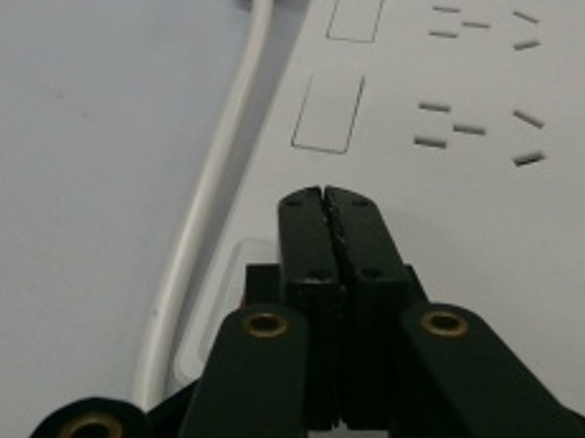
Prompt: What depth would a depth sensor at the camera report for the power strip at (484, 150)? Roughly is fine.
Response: Depth: 13 centimeters.

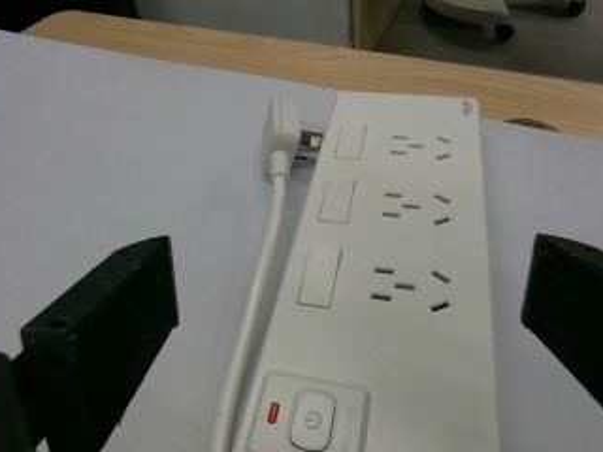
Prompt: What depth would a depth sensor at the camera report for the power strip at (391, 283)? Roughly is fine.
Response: Depth: 17 centimeters.

